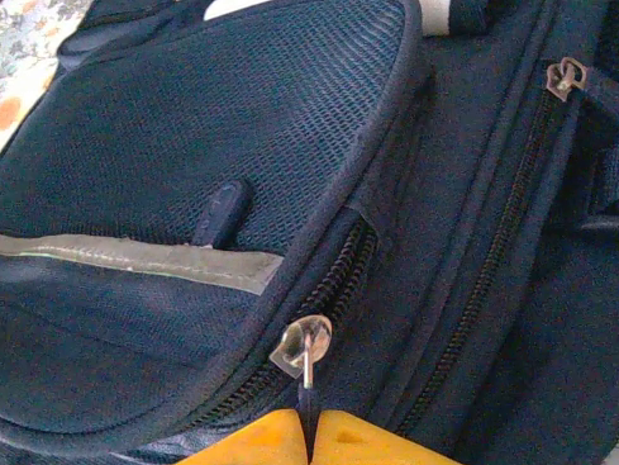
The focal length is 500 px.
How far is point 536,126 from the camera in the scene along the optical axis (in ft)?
0.470

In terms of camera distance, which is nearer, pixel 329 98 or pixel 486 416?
pixel 329 98

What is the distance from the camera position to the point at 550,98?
146 millimetres

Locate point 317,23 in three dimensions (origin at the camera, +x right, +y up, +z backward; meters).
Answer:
(0.002, 0.061, -0.146)

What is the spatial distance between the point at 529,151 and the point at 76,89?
0.180 m

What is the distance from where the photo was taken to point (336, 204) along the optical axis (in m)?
0.101

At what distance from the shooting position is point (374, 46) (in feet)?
0.422

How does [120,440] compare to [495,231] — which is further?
[495,231]

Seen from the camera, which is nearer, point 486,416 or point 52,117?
point 486,416

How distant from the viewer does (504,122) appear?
13.8cm

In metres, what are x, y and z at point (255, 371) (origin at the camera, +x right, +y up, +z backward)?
(-0.011, -0.028, -0.099)

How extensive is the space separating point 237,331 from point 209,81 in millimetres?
99

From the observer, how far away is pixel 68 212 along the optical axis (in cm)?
16.6

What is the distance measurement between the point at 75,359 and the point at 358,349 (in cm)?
7.1

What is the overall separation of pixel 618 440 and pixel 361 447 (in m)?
0.155

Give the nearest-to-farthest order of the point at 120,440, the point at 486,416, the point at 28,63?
the point at 120,440, the point at 486,416, the point at 28,63

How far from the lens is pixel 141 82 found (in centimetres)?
18.9

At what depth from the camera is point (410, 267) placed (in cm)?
11.9

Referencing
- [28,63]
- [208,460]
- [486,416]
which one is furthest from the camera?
[28,63]

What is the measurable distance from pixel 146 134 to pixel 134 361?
0.086 metres

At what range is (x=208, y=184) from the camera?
13.8cm

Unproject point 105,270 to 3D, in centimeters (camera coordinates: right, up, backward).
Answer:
(-5.5, -1.0, -13.2)

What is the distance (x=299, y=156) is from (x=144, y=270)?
49 millimetres
